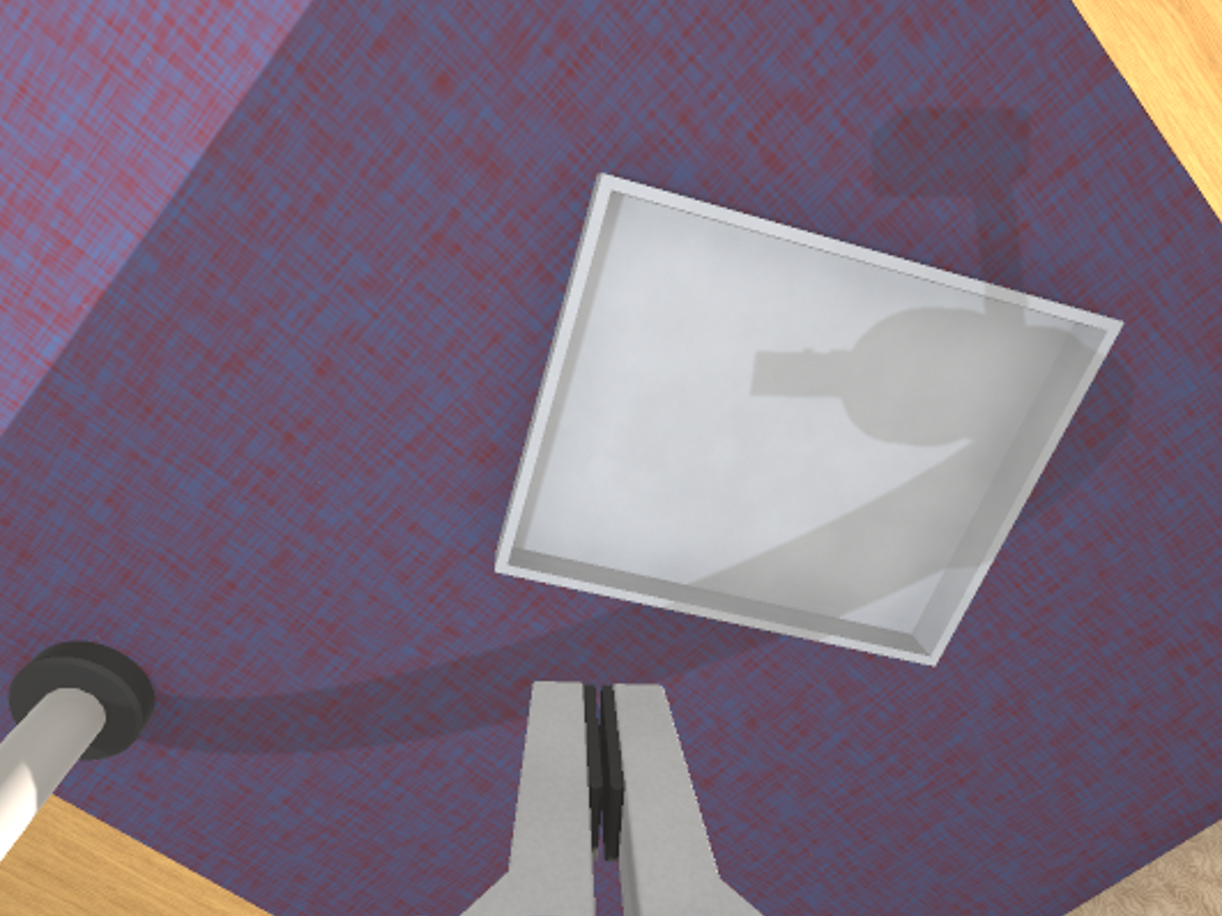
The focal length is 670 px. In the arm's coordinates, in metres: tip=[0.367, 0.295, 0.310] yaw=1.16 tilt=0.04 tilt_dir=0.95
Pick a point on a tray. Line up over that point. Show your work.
Tray: pixel (785, 426)
Spot straight below the gripper: (549, 345)
Gap right in the picture ≈ 0.151 m
Gap up in the picture ≈ -0.048 m
Picture right, in the arm's axes = (cos(yaw), sin(yaw)) = (cos(1.16), sin(1.16)) = (0.399, 0.917)
Picture up, in the arm's axes = (-sin(yaw), cos(yaw)) = (-0.917, 0.399)
Move = gap right * picture right + gap up * picture up = 0.151 * (0.399, 0.917) + (-0.048) * (-0.917, 0.399) = (0.104, 0.119) m
Goal = tip + move = (0.367, 0.295) + (0.104, 0.119) = (0.471, 0.414) m
Distance to move = sqrt(0.104^2 + 0.119^2) = 0.158 m
Lined up before the move (within 0.02 m)? 0.158 >= 0.02, so no
